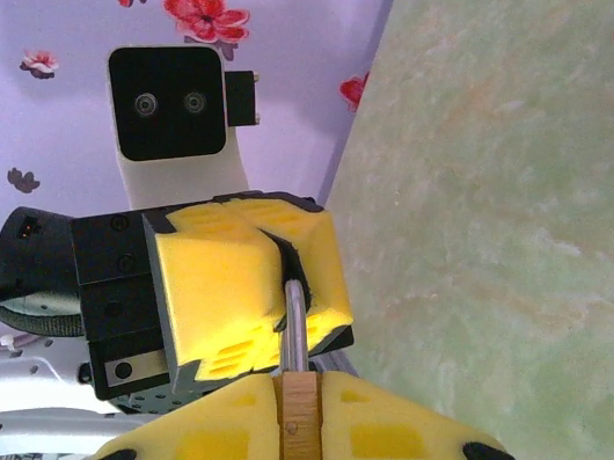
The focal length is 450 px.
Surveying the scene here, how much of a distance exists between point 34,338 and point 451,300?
0.298 metres

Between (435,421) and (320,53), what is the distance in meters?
0.662

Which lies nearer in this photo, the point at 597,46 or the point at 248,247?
the point at 248,247

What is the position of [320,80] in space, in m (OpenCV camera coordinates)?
(0.020, -0.226, 0.677)

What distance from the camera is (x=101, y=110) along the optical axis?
2.016 feet

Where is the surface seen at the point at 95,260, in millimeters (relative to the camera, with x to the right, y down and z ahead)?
(-75, 11, 156)

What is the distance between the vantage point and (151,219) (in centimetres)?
13.5

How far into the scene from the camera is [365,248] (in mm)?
494

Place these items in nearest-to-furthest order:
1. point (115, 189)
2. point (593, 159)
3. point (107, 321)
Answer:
point (107, 321) → point (593, 159) → point (115, 189)

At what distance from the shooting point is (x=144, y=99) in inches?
6.38

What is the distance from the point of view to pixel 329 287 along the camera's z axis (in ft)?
0.377

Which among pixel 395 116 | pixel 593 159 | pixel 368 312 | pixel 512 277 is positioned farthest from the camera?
pixel 395 116

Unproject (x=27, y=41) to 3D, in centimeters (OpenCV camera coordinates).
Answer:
(-36.8, -24.8, 56.8)

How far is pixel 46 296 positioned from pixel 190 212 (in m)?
0.123

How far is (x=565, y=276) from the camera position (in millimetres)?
258

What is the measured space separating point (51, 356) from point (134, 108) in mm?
210

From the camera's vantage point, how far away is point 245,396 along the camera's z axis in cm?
8.0

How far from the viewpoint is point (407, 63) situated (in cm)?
50.4

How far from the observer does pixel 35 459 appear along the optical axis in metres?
0.819

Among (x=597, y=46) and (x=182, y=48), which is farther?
(x=597, y=46)

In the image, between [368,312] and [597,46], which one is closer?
[597,46]

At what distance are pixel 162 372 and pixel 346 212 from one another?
417 mm

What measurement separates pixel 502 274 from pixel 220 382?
0.744 ft
